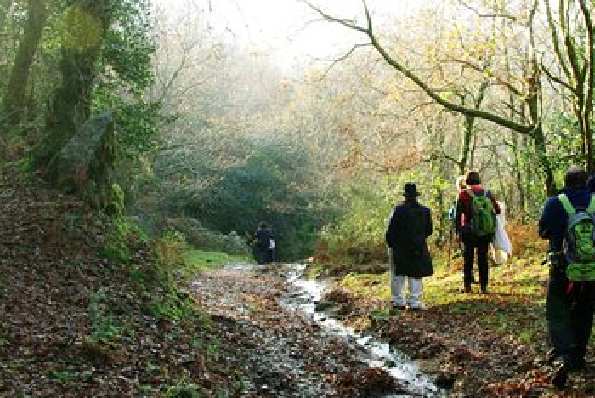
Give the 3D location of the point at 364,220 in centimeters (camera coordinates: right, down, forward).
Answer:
(275, 86, 2827)

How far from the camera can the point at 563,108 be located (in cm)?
2227

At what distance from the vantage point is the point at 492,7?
55.3 ft

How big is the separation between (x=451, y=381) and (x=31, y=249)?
5.87 meters

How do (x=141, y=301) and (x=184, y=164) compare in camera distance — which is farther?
(x=184, y=164)

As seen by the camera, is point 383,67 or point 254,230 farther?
point 254,230

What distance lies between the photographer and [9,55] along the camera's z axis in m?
20.2

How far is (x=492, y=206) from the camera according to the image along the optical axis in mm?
12879

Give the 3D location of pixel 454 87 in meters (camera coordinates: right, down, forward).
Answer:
(4.26, -3.01, 18.67)

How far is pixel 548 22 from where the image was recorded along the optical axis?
1642 cm

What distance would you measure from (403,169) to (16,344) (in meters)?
20.9

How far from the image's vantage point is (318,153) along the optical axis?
40.8m

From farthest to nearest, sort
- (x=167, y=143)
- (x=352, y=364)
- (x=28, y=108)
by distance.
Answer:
(x=167, y=143) → (x=28, y=108) → (x=352, y=364)

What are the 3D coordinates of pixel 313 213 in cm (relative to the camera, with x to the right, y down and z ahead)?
(98, 83, 3998)

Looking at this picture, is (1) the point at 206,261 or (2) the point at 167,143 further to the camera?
(2) the point at 167,143

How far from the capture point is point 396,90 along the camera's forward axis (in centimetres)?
2103

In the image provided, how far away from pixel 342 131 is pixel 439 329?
18.5m

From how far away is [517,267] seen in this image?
15354 millimetres

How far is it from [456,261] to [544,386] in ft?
35.1

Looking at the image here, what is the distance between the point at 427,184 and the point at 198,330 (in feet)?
54.5

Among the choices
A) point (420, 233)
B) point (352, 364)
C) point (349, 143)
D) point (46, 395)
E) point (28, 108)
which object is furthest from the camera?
point (349, 143)

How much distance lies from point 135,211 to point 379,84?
12162mm

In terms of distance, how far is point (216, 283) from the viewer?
1978 cm
